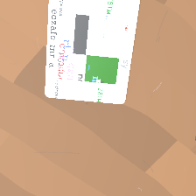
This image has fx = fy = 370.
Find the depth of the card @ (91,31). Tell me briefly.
The camera is 23.0 cm from the card @ (91,31).

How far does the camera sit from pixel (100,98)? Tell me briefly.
That's 24.9 cm.

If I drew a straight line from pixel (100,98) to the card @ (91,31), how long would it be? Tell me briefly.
About 4.6 cm apart.

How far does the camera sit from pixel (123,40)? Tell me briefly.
It's roughly 23.2 cm from the lens.

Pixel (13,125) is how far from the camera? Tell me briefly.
25.8 cm from the camera.

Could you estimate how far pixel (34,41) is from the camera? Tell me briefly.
Looks like 23.3 cm.

